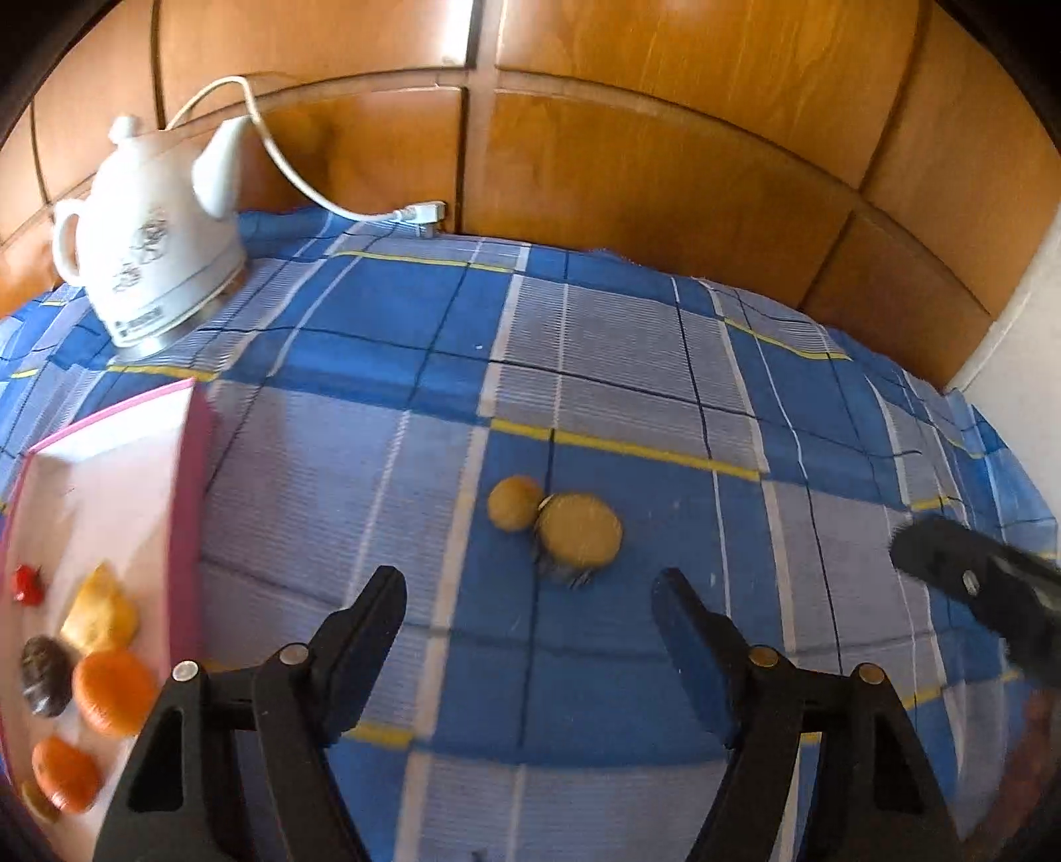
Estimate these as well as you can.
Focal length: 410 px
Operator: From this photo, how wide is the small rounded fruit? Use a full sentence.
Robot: Measured across, the small rounded fruit comes to 0.9 inches.
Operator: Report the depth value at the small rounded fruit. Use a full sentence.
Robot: From where the picture was taken, the small rounded fruit is about 6.6 inches away.
